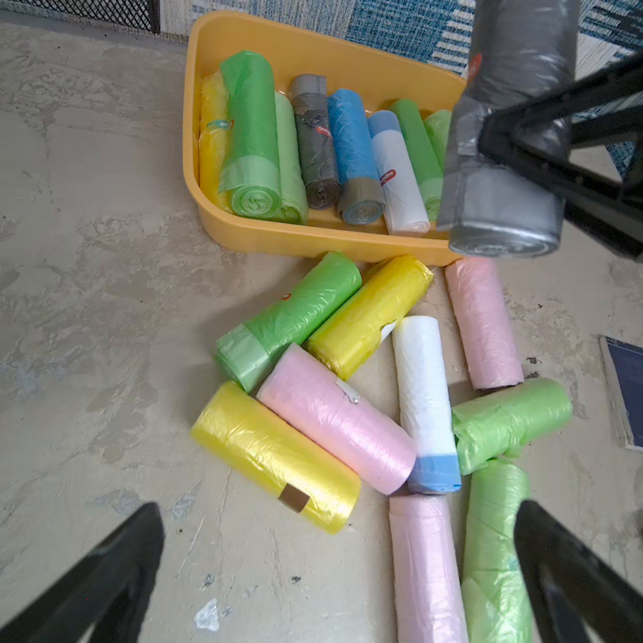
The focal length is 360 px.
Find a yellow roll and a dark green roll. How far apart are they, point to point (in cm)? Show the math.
Yellow roll: pixel (238, 430), depth ≈ 25.4 cm
Dark green roll: pixel (248, 349), depth ≈ 28.4 cm
Difference across the image ≈ 5.0 cm
Depth difference = 28.4 − 25.4 = 3.0 cm
Straight-line distance = √(difference across the image² + depth difference²) = √(5.0² + 3.0²) = 5.8 cm
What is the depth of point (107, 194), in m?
0.330
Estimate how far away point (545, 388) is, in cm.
35.4
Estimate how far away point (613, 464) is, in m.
0.404
